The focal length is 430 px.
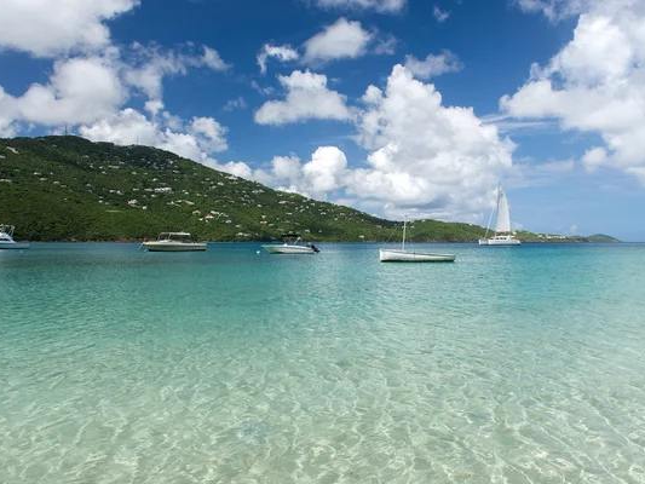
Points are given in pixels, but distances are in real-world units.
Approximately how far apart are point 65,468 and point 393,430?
6.38 m

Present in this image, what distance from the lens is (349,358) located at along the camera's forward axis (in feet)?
49.3

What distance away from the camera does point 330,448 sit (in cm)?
851

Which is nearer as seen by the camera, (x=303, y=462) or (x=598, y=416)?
(x=303, y=462)

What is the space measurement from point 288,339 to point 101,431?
952 cm

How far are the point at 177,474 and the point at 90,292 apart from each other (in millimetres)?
29883

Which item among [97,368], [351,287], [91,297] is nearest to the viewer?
[97,368]

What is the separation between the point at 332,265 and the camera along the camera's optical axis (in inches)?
2755

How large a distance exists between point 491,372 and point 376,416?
5.26 meters

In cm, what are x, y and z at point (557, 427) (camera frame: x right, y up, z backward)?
(510, -404, -948)

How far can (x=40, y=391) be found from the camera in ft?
37.8

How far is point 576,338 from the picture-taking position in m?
18.3

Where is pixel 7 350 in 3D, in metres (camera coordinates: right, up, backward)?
(-11.60, -4.00, -15.67)

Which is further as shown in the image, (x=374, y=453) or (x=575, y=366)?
(x=575, y=366)

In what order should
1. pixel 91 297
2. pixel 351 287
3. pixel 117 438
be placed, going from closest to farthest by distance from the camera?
pixel 117 438 < pixel 91 297 < pixel 351 287

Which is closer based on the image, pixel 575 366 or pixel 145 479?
pixel 145 479

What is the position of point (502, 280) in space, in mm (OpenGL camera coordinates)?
(18826, -4013, -45502)

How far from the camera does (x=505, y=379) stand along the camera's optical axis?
12841mm

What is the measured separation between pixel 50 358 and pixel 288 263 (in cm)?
6075

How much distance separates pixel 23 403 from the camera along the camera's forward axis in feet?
35.0

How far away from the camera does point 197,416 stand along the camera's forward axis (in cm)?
1002

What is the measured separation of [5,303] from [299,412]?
25682 mm

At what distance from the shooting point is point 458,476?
24.6 feet
